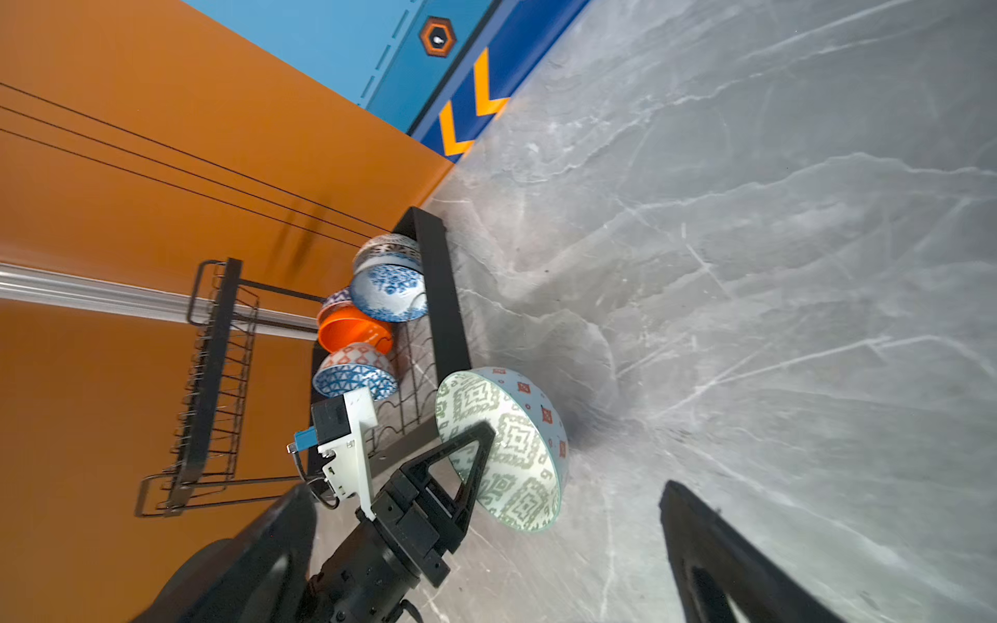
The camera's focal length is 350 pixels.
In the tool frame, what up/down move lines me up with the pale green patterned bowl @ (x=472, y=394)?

10.5 cm down

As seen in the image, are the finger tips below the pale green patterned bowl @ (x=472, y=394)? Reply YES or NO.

YES

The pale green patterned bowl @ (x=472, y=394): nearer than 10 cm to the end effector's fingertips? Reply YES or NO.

NO

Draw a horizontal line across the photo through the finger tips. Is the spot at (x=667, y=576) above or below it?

below

